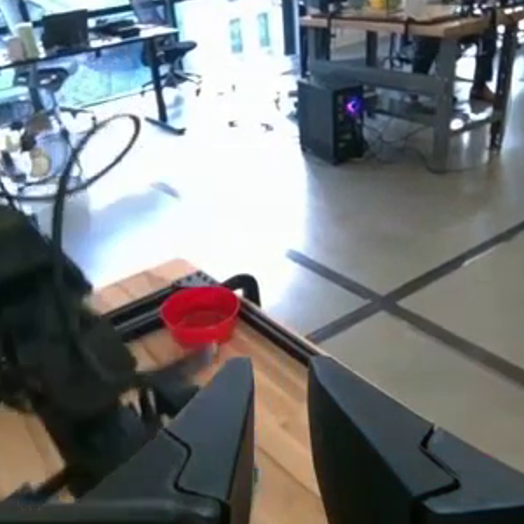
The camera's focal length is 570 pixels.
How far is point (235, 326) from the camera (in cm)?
86.9
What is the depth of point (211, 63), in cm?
532.1
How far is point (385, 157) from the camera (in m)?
3.838
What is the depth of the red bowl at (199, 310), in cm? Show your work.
Actual size ≈ 11.6 cm
Edges: (163, 321), (237, 310)
Size in pixels = √((237 - 163)² + (321 - 310)²) = 75 px
Depth = focal length × actual size / size in pixels = 570 × 11.6 / 75 = 88.2 cm
